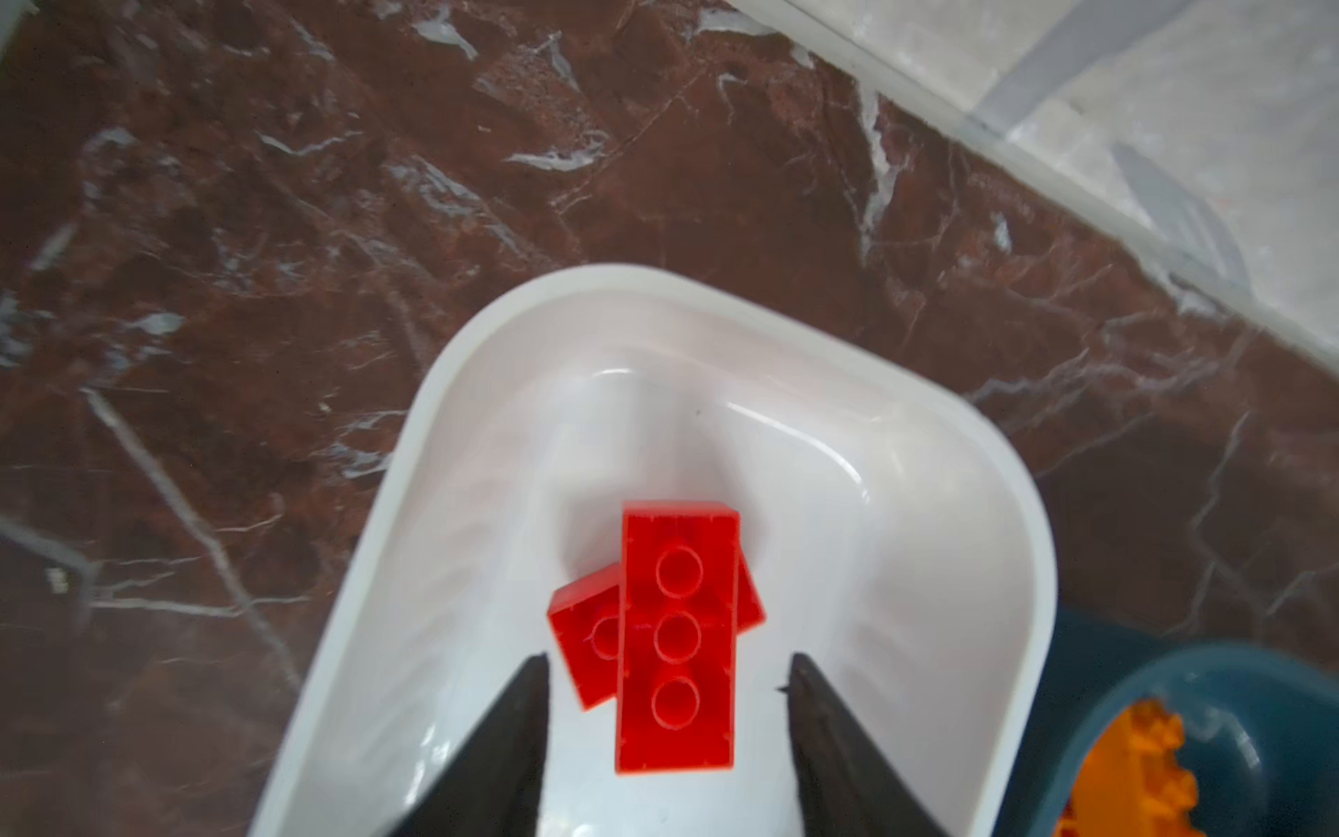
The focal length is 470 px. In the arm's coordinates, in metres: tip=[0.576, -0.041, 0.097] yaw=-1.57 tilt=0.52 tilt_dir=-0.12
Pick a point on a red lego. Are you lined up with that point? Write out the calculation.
Red lego: pixel (681, 542)
Going straight down, the gripper lands at: (657, 648)
Offset right in the picture ≈ 0.006 m
Offset up in the picture ≈ 0.023 m
Picture right, in the arm's axes = (cos(yaw), sin(yaw)) = (cos(-1.57), sin(-1.57)) = (0.001, -1.000)
Picture up, in the arm's axes = (-sin(yaw), cos(yaw)) = (1.000, 0.001)
Move = offset right × picture right + offset up × picture up = 0.006 × (0.001, -1.000) + 0.023 × (1.000, 0.001) = (0.023, -0.006) m
New position = tip + move = (0.576, -0.041) + (0.023, -0.006) = (0.599, -0.047) m
Distance to move = √(0.023² + (-0.006)²) = 0.024 m
Lined up (within 0.02 m)? 0.024 ≥ 0.02, so no
